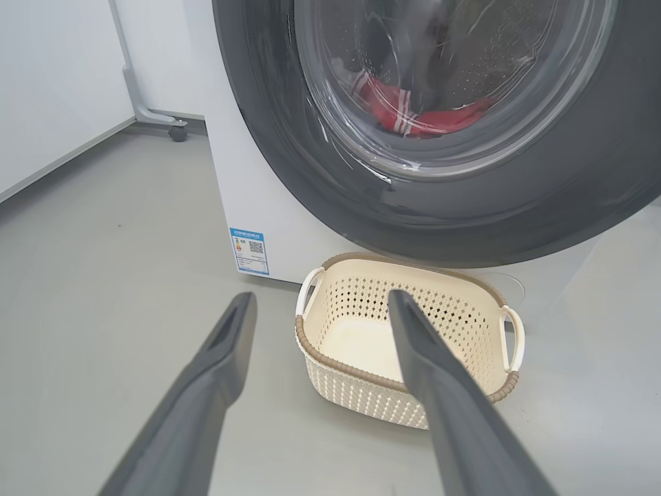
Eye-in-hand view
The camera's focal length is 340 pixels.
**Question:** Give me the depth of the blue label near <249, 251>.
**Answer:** 63 cm

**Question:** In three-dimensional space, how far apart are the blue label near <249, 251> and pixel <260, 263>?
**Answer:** 3 cm

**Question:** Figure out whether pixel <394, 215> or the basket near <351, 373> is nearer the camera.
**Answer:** the basket near <351, 373>

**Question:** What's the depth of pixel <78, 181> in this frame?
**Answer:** 93 cm

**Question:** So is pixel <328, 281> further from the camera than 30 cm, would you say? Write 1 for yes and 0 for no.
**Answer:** 1

